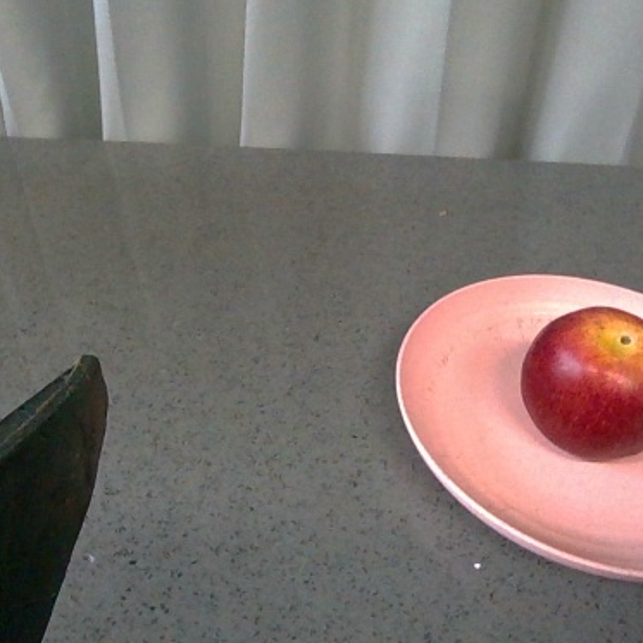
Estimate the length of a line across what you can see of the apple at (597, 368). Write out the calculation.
Actual span ≈ 8.1 cm
Edge pixels: (576, 454), (613, 309)
Apparent span = sqrt((613 - 576)^2 + (454 - 309)^2) = 150 px
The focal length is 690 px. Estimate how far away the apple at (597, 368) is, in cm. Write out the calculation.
Distance = focal length * actual span / apparent span = 690 * 8.1 / 150 = 37.3 cm
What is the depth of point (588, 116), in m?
0.698
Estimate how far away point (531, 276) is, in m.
0.496
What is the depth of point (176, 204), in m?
0.645
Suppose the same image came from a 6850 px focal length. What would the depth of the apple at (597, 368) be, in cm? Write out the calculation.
Distance = focal length * actual span / apparent span = 6850 * 8.1 / 150 = 369.9 cm
